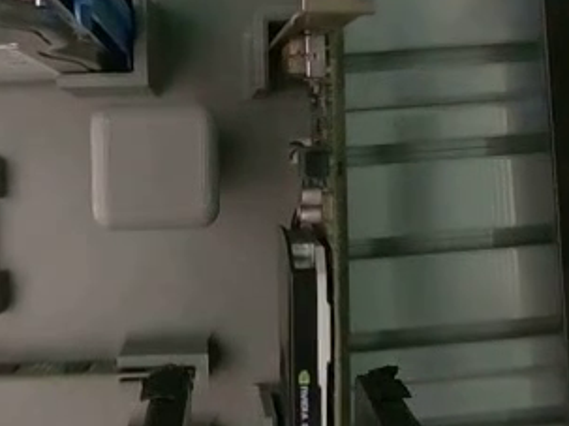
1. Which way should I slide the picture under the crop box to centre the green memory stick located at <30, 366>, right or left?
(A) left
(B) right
(B)
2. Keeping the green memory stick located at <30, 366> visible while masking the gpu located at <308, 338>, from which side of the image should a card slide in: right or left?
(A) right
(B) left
(A)
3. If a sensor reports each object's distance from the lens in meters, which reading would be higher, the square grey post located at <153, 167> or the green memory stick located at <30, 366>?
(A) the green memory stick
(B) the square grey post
(A)
